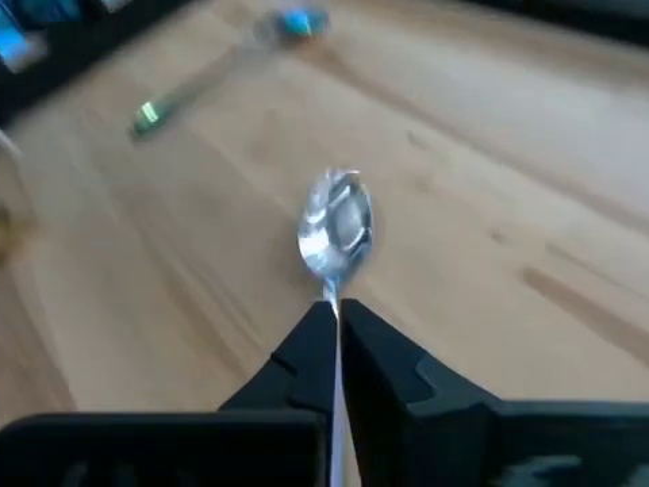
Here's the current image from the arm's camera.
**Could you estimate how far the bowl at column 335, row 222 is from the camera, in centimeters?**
about 19.2 centimeters

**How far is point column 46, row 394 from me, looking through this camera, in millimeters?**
about 200 millimeters

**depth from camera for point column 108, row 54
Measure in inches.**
about 16.1 inches

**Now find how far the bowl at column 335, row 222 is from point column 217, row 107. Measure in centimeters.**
about 16.2 centimeters

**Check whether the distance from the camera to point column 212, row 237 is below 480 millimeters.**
yep

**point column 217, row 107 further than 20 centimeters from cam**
yep

